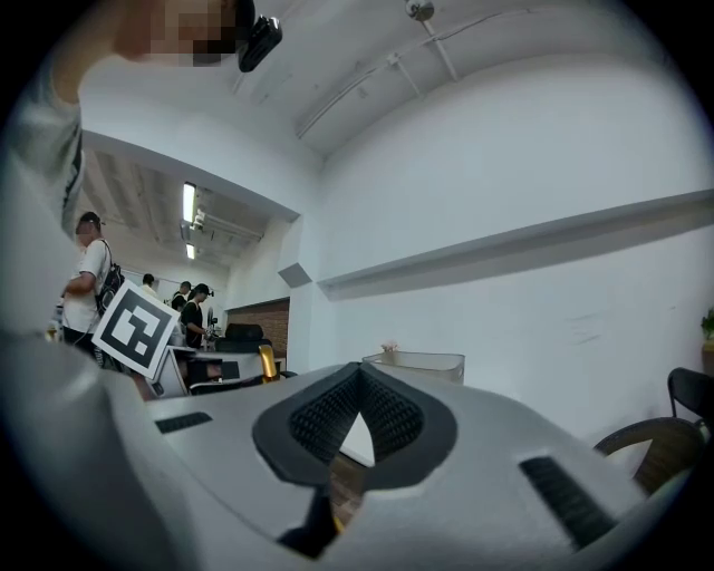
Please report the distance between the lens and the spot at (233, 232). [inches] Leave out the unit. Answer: 122.4
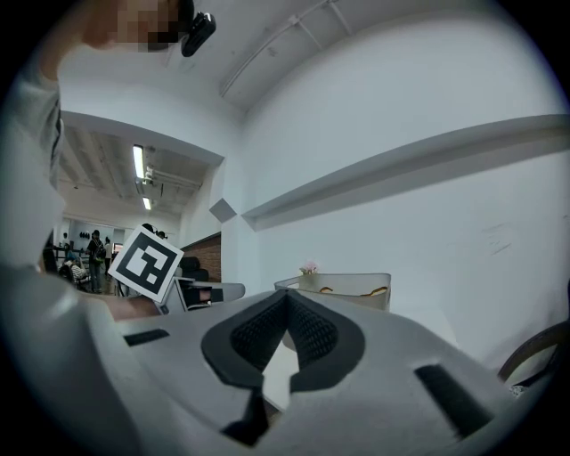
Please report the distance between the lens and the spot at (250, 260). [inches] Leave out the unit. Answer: 45.9
